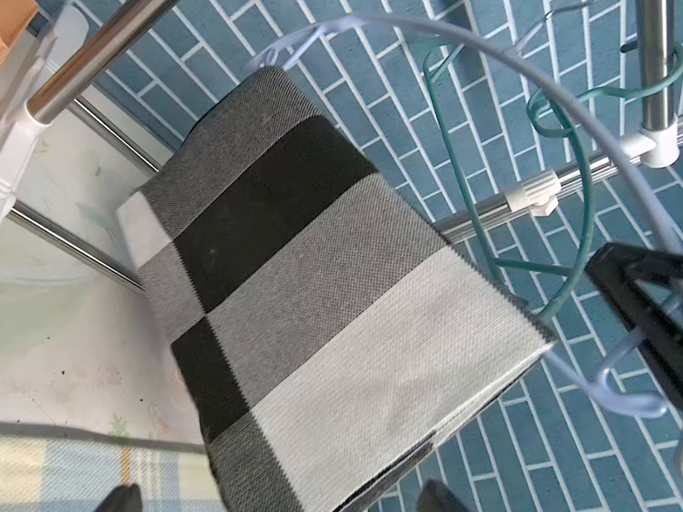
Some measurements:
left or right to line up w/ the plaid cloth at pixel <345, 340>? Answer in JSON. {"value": "right"}
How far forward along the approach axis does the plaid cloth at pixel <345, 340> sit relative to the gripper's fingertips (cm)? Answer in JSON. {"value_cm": 17.1}
